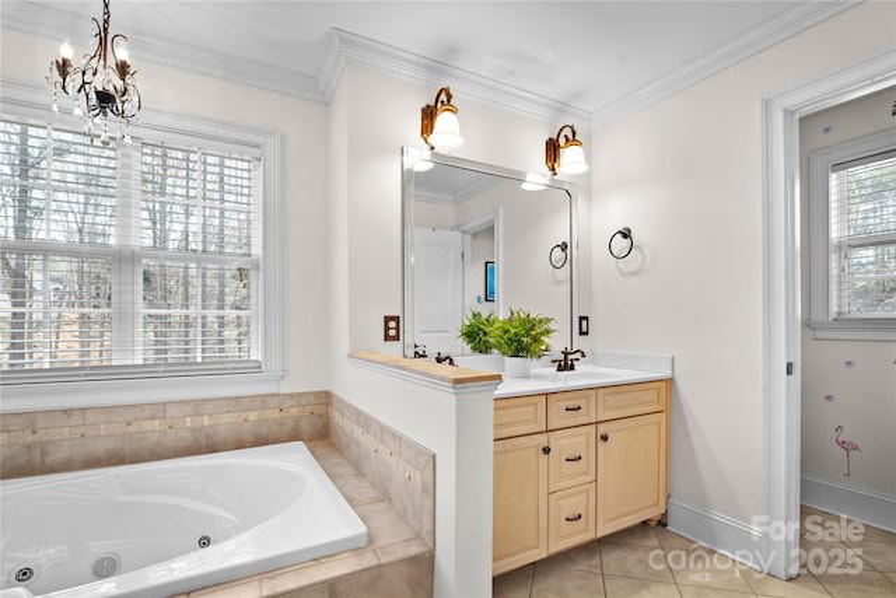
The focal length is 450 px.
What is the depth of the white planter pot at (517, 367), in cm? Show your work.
Edge pixels: (504, 367), (531, 367)
True size ≈ 13.9 cm
Size in the image = 531 − 504 = 27 px
Depth = focal length × true size ÷ size in the image = 450 × 13.9 ÷ 27 = 231.7 cm
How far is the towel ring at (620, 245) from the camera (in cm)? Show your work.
Edge pixels: (621, 227), (621, 260)
True size ≈ 19.2 cm
Size in the image = 260 − 227 = 33 px
Depth = focal length × true size ÷ size in the image = 450 × 19.2 ÷ 33 = 261.8 cm
